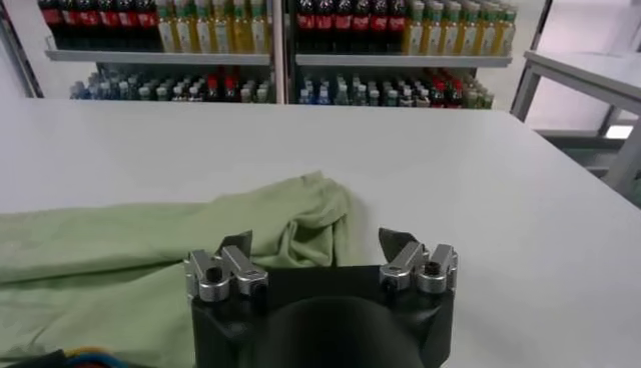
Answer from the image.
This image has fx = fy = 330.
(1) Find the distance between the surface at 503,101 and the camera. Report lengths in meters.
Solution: 1.79
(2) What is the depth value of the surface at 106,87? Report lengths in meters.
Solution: 1.36
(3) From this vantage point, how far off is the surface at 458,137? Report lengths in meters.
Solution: 0.50
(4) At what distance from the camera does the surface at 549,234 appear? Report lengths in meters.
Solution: 0.31
